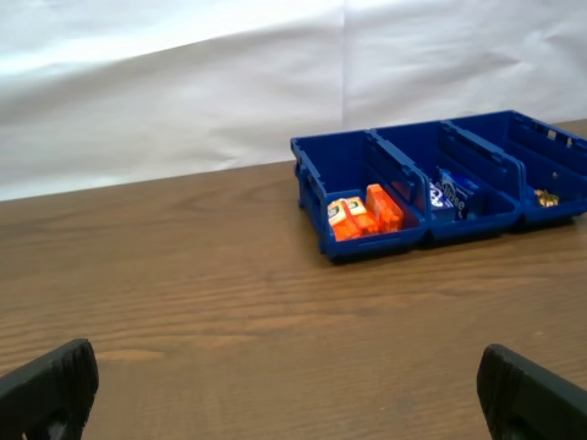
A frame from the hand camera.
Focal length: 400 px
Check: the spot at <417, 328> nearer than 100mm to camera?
no
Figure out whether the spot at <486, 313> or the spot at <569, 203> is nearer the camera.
the spot at <486, 313>
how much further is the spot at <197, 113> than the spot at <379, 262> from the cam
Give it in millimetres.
156mm
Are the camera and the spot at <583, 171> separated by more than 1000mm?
no
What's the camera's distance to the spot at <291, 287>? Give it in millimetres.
375mm
